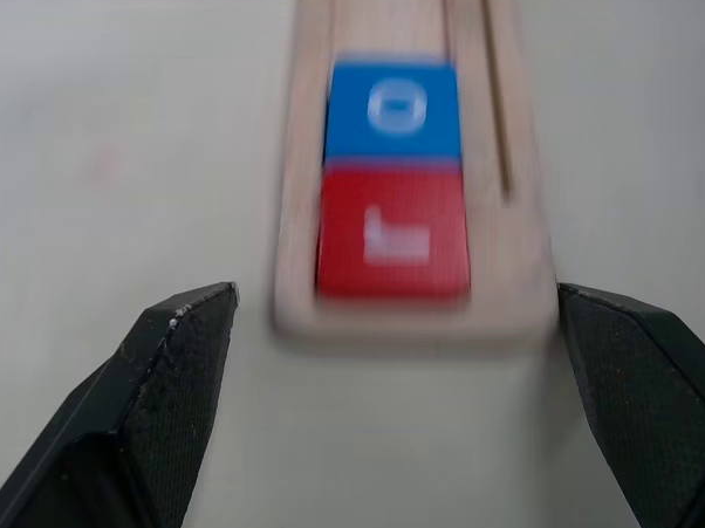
depth from camera for the point at [368, 319]
(in cm)
Answer: 9.4 centimetres
Work out whether the point at [535, 308] or the point at [656, 523] is the more distant one.
Answer: The point at [535, 308]
The point at [483, 444] and the point at [346, 0]: which is further from the camera?
Answer: The point at [346, 0]
What is the depth value of the point at [445, 384]? (in cm)
Answer: 9.0 centimetres
How far off is the point at [656, 402] from whoever took this picture? (in cm)
Answer: 6.9 centimetres
